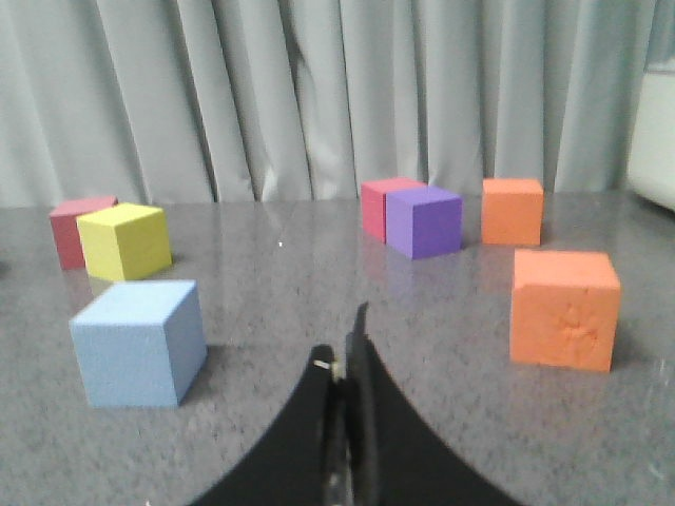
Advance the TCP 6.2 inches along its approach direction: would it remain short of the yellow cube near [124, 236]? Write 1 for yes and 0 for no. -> 1
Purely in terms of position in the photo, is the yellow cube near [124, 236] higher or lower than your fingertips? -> higher
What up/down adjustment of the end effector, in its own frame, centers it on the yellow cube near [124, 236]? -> down 4.0 inches
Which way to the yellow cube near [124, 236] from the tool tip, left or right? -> left
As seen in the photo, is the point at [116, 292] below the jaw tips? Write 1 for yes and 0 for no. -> 0
